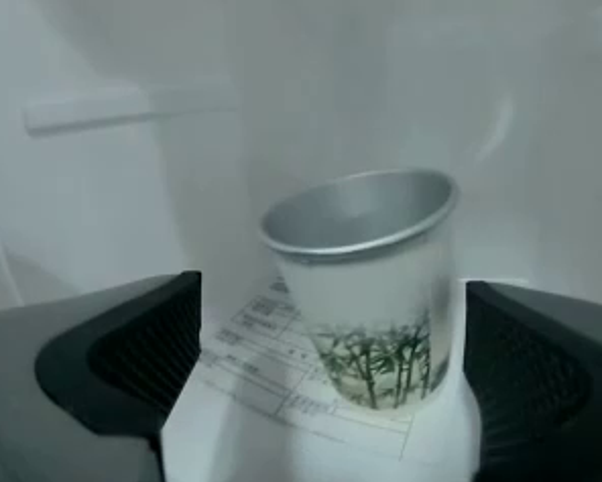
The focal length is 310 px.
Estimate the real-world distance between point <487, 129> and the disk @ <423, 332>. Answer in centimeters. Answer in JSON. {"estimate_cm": null}
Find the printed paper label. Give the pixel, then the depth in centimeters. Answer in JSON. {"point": [263, 367], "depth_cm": 17.8}
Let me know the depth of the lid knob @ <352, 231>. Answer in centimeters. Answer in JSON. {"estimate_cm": null}
